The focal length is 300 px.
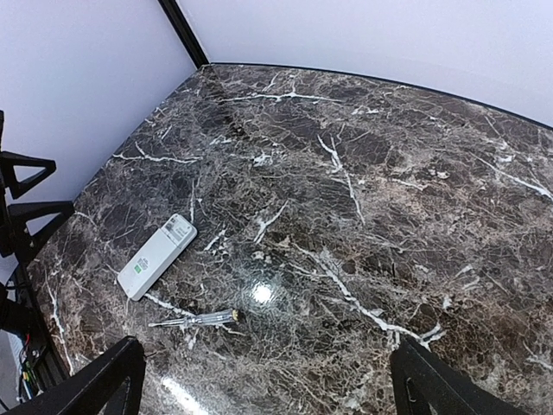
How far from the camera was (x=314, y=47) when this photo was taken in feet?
1.741

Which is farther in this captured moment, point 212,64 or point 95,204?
point 212,64

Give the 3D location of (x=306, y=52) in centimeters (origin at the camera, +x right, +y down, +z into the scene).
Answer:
(7.8, -32.2, 55.3)

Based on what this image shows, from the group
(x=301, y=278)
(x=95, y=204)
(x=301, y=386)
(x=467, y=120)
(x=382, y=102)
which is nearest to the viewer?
(x=301, y=386)

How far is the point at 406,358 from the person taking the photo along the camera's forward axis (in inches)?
3.30

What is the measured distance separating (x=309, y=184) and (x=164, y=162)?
11.61 inches

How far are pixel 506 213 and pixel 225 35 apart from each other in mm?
693

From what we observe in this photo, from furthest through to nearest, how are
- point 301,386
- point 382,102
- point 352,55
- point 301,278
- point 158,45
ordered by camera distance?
point 158,45, point 352,55, point 382,102, point 301,278, point 301,386

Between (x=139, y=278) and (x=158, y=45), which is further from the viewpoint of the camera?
(x=158, y=45)

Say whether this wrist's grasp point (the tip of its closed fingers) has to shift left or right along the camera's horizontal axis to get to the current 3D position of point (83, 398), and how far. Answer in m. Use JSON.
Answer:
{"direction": "left", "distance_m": 0.048}

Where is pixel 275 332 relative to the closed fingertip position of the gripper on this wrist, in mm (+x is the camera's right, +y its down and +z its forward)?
(7, 81, 206)

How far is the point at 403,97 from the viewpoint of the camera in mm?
430

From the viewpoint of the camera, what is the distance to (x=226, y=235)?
393mm

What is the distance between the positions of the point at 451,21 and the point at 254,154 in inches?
14.87

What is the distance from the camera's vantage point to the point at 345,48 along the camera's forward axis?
0.490 m

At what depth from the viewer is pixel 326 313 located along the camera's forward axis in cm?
29.5

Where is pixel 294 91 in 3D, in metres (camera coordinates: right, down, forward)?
(0.049, -0.220, 0.528)

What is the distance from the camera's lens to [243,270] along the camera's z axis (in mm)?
356

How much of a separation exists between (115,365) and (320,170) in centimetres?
36.3

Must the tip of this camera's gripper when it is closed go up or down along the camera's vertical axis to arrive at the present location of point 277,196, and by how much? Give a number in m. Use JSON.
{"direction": "up", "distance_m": 0.068}

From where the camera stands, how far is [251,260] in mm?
359

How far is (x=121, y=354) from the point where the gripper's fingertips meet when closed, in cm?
5.0

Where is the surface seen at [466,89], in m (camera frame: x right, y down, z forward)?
(0.331, -0.199, 0.393)

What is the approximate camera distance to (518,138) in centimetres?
31.7

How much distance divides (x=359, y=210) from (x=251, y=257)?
5.63 inches

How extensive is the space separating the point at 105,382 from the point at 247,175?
15.22 inches

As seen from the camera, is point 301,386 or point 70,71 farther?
point 70,71
